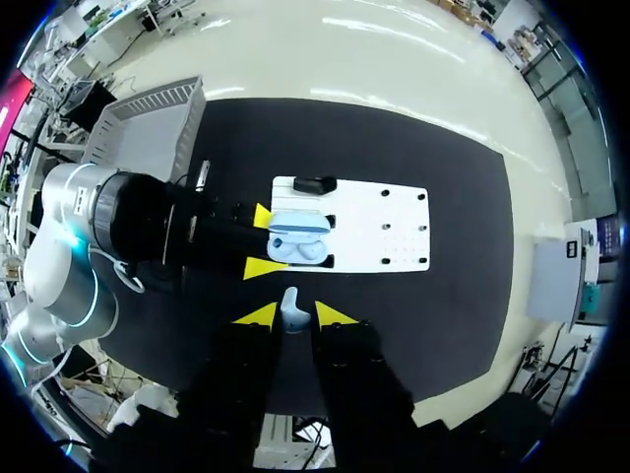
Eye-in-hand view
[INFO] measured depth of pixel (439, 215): 36 centimeters
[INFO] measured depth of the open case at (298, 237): 17 centimeters
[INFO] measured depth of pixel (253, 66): 32 centimeters
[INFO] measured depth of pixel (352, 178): 36 centimeters
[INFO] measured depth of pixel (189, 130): 33 centimeters
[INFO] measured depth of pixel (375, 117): 38 centimeters
